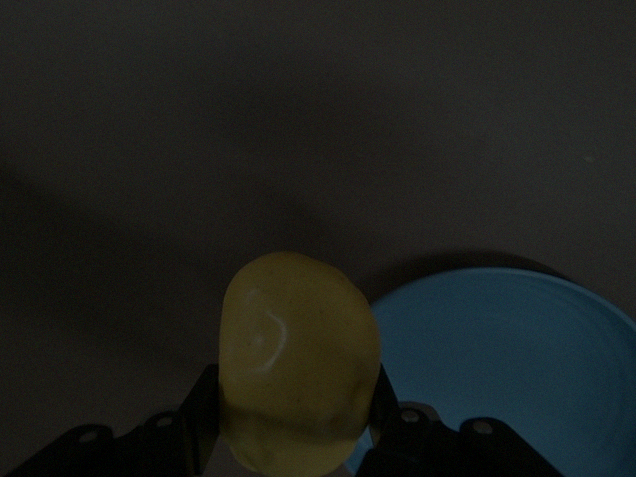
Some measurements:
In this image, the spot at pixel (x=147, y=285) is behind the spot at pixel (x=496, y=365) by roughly 4.0 cm.
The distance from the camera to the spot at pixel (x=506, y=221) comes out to 21.1 cm.
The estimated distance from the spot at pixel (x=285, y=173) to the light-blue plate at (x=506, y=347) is 16.8 cm.
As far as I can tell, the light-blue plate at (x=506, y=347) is 22.8 cm from the camera.
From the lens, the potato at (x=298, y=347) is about 12.4 cm away.
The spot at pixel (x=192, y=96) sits 22.5 cm from the camera.
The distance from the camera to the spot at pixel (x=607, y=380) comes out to 22.0 cm.
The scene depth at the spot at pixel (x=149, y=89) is 22.8 cm.
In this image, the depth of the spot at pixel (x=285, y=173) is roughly 22.8 cm.
